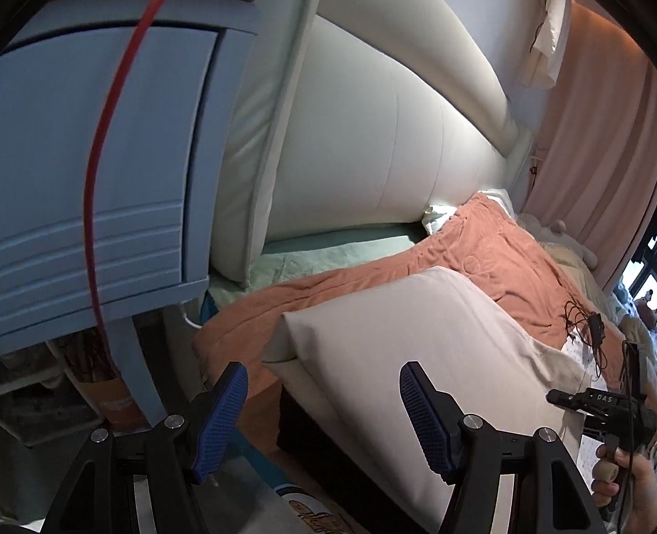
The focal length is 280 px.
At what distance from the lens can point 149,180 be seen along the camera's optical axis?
102 millimetres

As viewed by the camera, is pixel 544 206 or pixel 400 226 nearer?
pixel 400 226

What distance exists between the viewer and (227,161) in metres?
0.27

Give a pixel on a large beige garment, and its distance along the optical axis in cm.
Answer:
(433, 340), 24.2 cm

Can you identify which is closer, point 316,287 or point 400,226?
point 316,287

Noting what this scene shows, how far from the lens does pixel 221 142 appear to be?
0.12 m

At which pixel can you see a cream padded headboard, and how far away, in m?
[388, 137], 0.472 m

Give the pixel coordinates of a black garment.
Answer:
[333, 449]

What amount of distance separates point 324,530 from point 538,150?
2.04m

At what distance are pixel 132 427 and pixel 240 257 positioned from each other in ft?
1.77

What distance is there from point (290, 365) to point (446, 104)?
2.470ft

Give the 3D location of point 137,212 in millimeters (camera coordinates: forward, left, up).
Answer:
(106, 88, 28)

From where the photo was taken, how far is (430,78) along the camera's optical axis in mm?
527

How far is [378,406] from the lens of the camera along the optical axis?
15.3cm

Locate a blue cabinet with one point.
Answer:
(72, 182)

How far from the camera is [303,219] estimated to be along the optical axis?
452mm

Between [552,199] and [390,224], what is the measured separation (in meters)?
1.39

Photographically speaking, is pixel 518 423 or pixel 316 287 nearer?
pixel 518 423

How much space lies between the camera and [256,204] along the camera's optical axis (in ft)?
1.01

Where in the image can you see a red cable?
(93,159)

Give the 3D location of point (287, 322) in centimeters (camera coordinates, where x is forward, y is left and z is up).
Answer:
(17.5, 2.6, -3.6)

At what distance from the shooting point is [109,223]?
9.8cm
